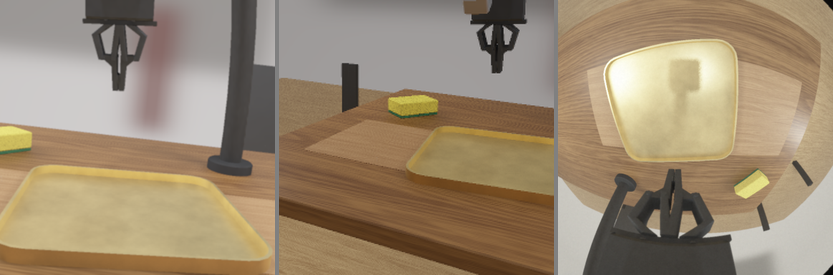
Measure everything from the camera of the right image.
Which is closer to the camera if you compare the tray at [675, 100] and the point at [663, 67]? The point at [663, 67]
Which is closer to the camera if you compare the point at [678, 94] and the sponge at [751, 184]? The point at [678, 94]
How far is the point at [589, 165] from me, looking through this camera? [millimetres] 359 millimetres
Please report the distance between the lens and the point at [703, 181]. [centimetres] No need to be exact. 38 centimetres
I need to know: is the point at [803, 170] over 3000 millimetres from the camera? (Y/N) N
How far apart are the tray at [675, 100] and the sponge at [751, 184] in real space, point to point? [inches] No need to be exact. 13 inches
